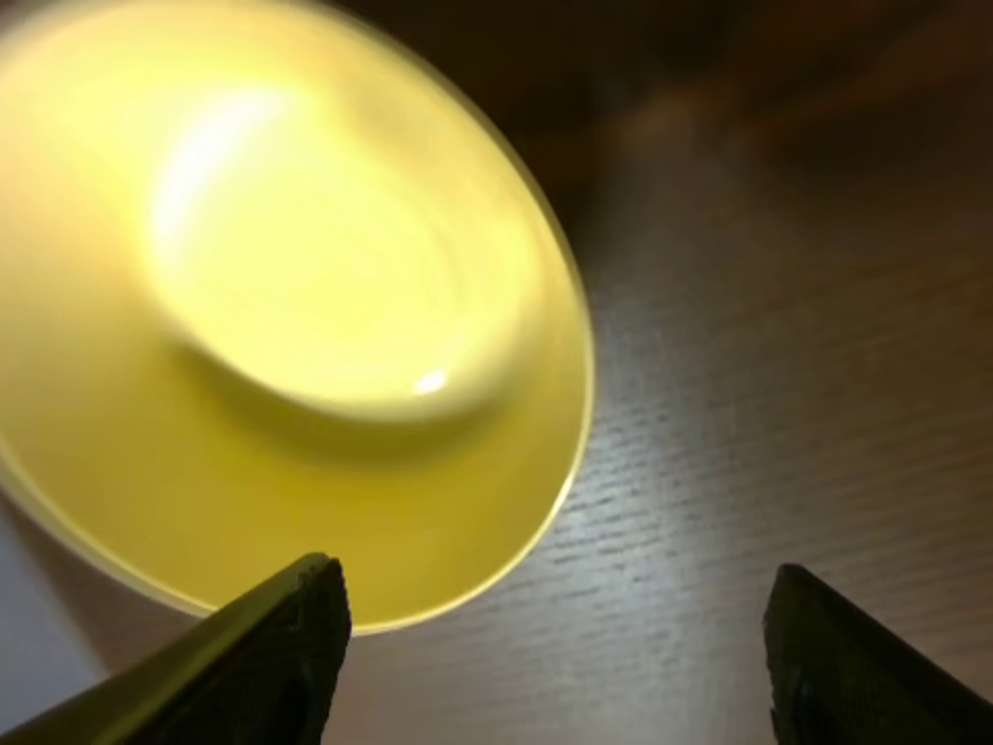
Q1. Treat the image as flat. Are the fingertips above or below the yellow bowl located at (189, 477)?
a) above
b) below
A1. b) below

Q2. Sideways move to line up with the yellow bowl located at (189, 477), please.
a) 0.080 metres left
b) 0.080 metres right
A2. a) 0.080 metres left

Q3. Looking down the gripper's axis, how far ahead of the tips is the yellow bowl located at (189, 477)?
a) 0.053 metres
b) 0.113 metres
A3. a) 0.053 metres

